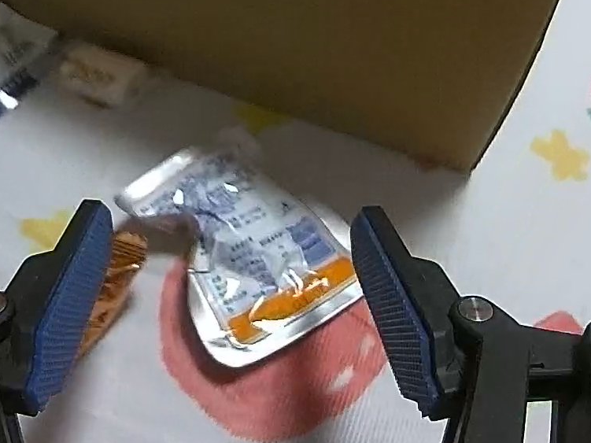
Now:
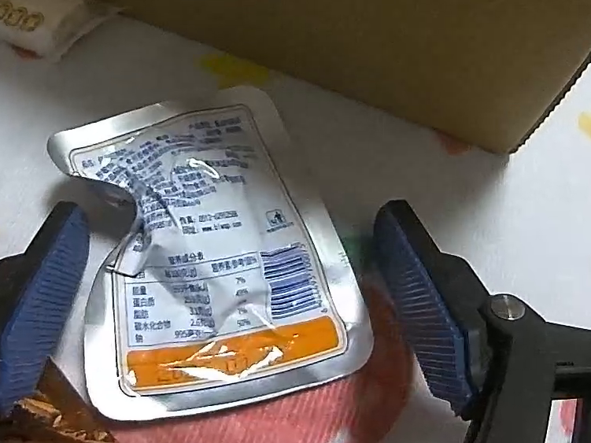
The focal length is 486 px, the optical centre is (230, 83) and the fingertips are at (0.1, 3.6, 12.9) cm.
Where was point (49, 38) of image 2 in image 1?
[121, 93]
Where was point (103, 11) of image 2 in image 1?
[158, 73]
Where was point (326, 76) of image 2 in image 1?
[327, 119]
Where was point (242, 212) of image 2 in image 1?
[263, 205]
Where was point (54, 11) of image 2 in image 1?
[123, 73]
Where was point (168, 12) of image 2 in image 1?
[211, 74]
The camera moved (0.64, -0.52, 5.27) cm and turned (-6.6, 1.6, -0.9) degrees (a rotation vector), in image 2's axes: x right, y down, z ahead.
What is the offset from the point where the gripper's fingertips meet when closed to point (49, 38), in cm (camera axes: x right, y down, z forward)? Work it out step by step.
In image 1: (121, 93)
Lens distortion: too large to triangulate
Depth ≈ 14.6 cm
Right of the camera ≈ -5.7 cm
Down from the camera ≈ -1.4 cm
Offset = (right, down, depth) - fingertips = (-5.7, -1.4, 14.6) - (0.1, 3.6, 12.9) = (-5.8, -5.0, 1.7) cm
If I closed now, would that point be between the fingertips? no
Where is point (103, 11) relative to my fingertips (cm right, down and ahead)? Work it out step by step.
In image 1: (158, 73)
Lens distortion: too large to triangulate
Depth ≈ 16.0 cm
Right of the camera ≈ -4.3 cm
Down from the camera ≈ -2.5 cm
Offset = (right, down, depth) - fingertips = (-4.3, -2.5, 16.0) - (0.1, 3.6, 12.9) = (-4.4, -6.1, 3.1) cm
If I closed now, would that point be between the fingertips? no
